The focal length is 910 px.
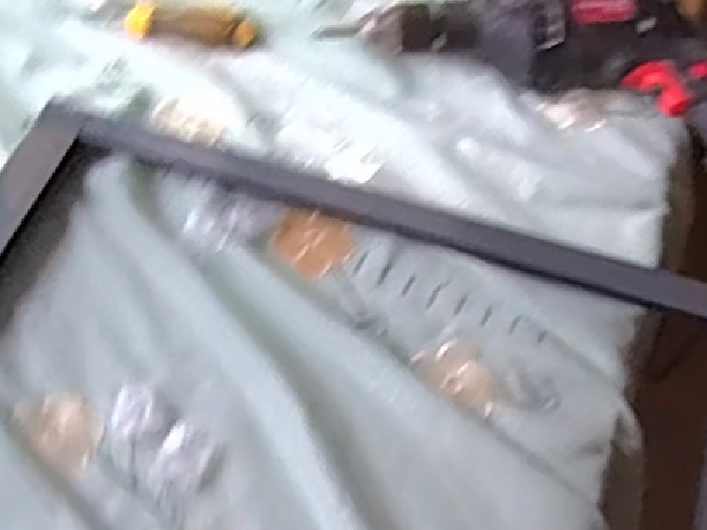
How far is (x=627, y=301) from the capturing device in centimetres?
62.8

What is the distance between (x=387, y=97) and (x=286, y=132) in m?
0.085

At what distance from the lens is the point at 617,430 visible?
0.589 m

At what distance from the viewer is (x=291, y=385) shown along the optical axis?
60.4cm

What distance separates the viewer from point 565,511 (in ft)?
1.826

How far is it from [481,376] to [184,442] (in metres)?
0.200

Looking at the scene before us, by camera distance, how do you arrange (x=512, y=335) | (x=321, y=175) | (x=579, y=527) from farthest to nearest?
(x=321, y=175) → (x=512, y=335) → (x=579, y=527)

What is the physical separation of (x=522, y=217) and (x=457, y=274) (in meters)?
0.064

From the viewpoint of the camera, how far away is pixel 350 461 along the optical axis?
58.5 centimetres

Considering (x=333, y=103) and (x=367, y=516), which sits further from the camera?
(x=333, y=103)

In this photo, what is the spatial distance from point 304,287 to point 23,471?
219 mm

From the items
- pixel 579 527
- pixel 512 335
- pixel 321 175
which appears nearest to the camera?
pixel 579 527

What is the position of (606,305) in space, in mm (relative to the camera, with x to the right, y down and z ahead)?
(175, 28, 630)

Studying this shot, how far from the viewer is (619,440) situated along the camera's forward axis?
587 millimetres

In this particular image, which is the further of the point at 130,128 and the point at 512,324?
the point at 130,128

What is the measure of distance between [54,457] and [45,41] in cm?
37.4

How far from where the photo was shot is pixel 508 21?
2.232 feet

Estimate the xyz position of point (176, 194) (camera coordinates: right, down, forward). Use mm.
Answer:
(-133, -53, 687)

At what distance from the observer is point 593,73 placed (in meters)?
0.710

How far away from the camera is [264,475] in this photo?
0.586 meters

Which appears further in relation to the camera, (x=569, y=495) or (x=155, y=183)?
(x=155, y=183)

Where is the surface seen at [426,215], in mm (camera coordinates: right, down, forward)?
(54, -36, 668)

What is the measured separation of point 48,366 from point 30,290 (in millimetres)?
62
